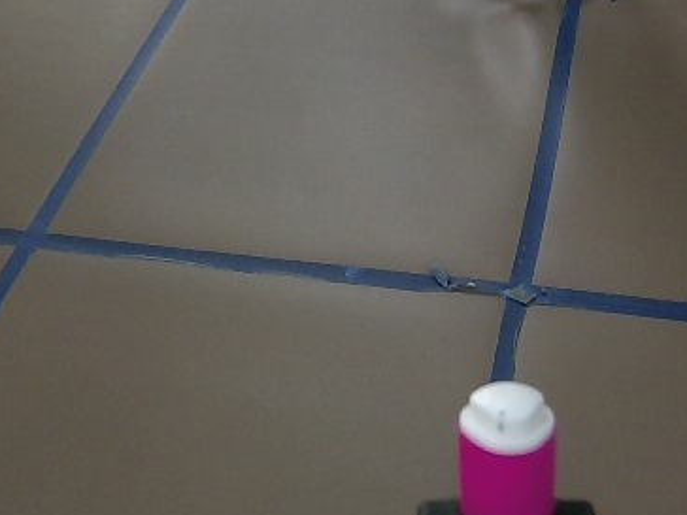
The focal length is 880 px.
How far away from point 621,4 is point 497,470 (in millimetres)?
409

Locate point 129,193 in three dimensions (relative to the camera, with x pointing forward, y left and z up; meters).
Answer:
(0.466, 0.109, 0.033)

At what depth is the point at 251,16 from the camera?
0.533 m

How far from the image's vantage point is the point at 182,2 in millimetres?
552

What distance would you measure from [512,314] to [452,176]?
3.41 inches

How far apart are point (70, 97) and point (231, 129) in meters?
0.104

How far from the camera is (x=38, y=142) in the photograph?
0.501m

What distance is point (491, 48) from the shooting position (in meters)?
0.480

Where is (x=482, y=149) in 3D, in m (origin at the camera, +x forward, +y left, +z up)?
(0.439, -0.070, 0.055)

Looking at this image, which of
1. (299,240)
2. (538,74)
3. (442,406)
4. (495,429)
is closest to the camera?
(495,429)

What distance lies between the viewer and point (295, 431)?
370 millimetres

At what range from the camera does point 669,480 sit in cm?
32.1

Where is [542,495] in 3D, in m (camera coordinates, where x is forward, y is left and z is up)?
(0.141, -0.032, -0.039)

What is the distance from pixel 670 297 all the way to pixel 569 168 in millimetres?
86

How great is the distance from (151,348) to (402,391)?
118mm

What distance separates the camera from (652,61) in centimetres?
45.3

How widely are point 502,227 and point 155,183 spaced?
18.2cm

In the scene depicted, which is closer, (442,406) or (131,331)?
(442,406)

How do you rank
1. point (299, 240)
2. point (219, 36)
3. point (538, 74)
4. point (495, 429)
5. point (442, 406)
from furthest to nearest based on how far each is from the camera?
point (219, 36)
point (538, 74)
point (299, 240)
point (442, 406)
point (495, 429)

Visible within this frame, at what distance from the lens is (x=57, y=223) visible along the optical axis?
46.2 cm

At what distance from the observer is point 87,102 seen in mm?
513

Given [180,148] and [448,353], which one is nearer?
[448,353]
